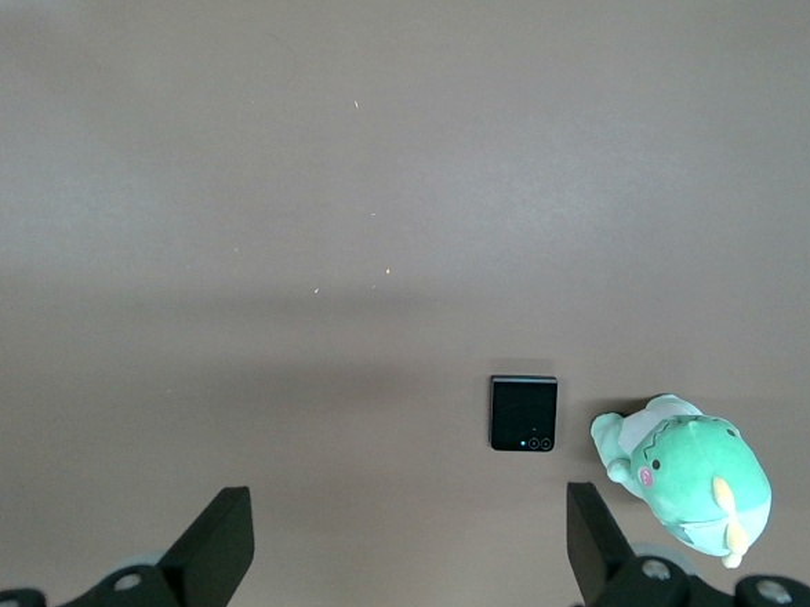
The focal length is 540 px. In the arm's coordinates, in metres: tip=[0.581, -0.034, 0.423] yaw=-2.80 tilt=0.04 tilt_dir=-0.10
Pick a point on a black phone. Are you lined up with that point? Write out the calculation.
Black phone: pixel (522, 400)
Where the gripper would land: (446, 317)
Offset right in the picture ≈ 0.081 m
Offset up in the picture ≈ -0.090 m
Picture right, in the arm's axes = (cos(yaw), sin(yaw)) = (cos(-2.80), sin(-2.80)) = (-0.942, -0.335)
Picture up, in the arm's axes = (-sin(yaw), cos(yaw)) = (0.335, -0.942)
Move = offset right × picture right + offset up × picture up = 0.081 × (-0.942, -0.335) + (-0.090) × (0.335, -0.942) = (-0.106, 0.058) m
New position = tip + move = (0.581, -0.034) + (-0.106, 0.058) = (0.475, 0.024) m
Distance to move = √((-0.106)² + 0.058²) = 0.121 m
Lined up (within 0.02 m)? 0.121 ≥ 0.02, so no
